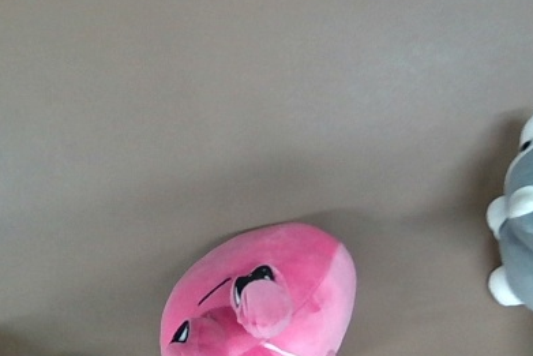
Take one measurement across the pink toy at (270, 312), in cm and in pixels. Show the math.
Real span ≈ 15.7 cm
Endpoints: (163, 317), (350, 309)
Span in the image = √((350 - 163)² + (317 - 309)²) = 187 px
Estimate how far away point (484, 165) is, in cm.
52.2
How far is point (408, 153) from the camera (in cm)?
52.5
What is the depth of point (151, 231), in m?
0.55
